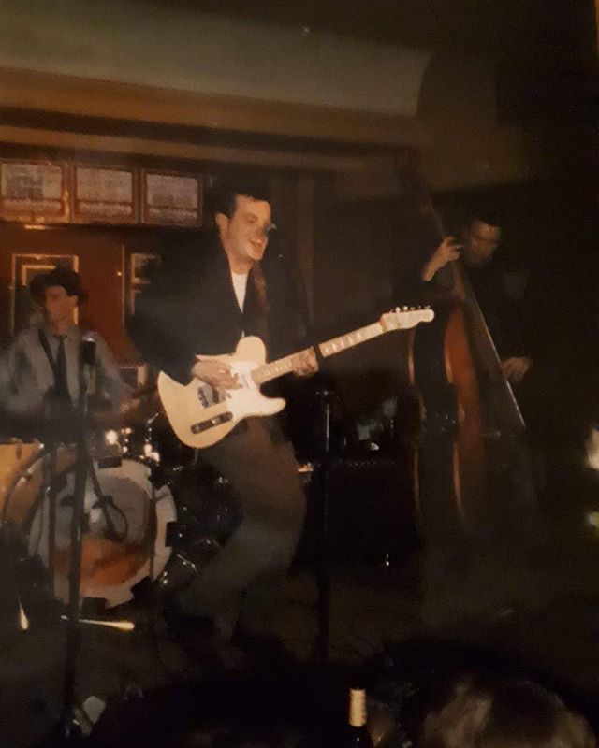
Could you estimate how far the microphone stand seen at 79,540 is from the camera?
A: 4.06 metres
B: 7.72 metres
Answer: A
How wide is the microphone seen at 88,363 where the fingers would close on it?
A: 0.03 metres
B: 0.06 metres
C: 0.04 metres
D: 0.09 metres
Answer: C
I'd like the real length of the microphone seen at 88,363, please.
A: 0.19 metres
B: 0.09 metres
Answer: A
Would you say the guitar amplifier is wider than 0.2 metres?
A: Yes
B: No
Answer: A
Determine whether the blonde telecaster guitar seen at 252,372 or the microphone stand seen at 79,540 is larger by longest dimension.
A: the microphone stand
B: the blonde telecaster guitar
Answer: A
